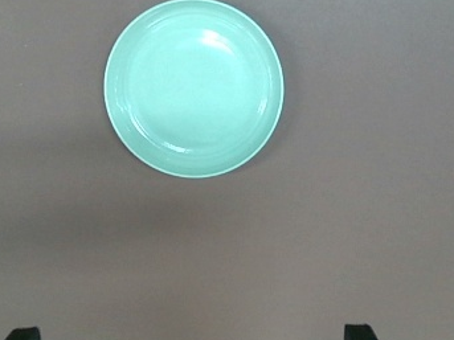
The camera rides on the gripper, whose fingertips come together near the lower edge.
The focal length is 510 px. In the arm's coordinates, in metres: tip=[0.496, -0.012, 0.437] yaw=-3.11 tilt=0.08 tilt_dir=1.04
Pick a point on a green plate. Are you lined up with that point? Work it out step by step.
Green plate: pixel (192, 84)
Going straight down, the gripper lands at: (230, 130)
Offset right in the picture: about -0.042 m
Offset up in the picture: about 0.053 m
Picture right, in the arm's axes = (cos(yaw), sin(yaw)) = (cos(-3.11), sin(-3.11)) = (-1.000, -0.032)
Picture up, in the arm's axes = (-sin(yaw), cos(yaw)) = (0.032, -1.000)
Move = offset right * picture right + offset up * picture up = -0.042 * (-1.000, -0.032) + 0.053 * (0.032, -1.000) = (0.044, -0.052) m
Goal = tip + move = (0.496, -0.012) + (0.044, -0.052) = (0.540, -0.064) m
Length of the move = sqrt(0.044^2 + (-0.052)^2) = 0.068 m
Lined up (within 0.02 m)? 0.068 >= 0.02, so no
